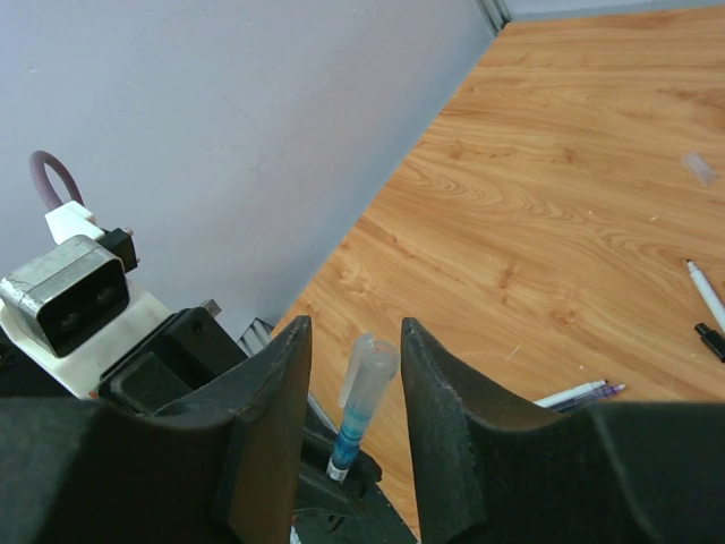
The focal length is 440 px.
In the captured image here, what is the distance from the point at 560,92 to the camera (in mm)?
625

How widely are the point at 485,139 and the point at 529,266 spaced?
252 mm

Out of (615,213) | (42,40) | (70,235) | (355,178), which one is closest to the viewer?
(70,235)

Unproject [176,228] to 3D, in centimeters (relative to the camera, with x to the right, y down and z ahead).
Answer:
(-28.6, -6.4, 68.5)

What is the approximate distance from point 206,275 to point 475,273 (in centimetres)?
44.3

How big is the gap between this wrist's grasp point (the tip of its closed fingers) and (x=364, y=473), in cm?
8.6

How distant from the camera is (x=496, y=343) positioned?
494mm

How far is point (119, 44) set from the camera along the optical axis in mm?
559

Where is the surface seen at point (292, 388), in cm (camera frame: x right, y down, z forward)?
(-1.6, 2.9, 10.6)

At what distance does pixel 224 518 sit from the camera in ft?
0.20

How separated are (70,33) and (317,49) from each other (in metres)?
0.33

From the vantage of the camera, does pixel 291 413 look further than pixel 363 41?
No

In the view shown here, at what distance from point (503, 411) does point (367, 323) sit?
22.26 inches

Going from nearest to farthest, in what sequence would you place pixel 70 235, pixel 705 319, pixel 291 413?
pixel 291 413 < pixel 70 235 < pixel 705 319

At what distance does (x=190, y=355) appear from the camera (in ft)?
0.70

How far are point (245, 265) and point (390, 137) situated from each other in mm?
355

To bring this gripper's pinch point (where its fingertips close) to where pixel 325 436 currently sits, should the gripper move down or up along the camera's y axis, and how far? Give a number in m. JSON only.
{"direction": "down", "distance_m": 0.058}

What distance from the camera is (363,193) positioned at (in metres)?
0.84

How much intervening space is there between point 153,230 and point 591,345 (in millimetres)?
608

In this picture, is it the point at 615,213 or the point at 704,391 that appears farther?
the point at 615,213

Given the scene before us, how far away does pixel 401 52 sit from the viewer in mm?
767

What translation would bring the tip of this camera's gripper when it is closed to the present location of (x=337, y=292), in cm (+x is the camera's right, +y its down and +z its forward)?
(-3.0, 1.9, 56.5)

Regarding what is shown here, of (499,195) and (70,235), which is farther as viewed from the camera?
(499,195)

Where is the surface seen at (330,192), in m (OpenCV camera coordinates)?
(-0.053, -0.140, 0.800)

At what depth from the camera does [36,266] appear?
0.592 ft

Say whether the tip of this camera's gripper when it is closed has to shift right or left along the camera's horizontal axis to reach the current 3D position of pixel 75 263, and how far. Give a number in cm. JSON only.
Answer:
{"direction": "left", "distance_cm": 11.4}

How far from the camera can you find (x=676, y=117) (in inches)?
19.39
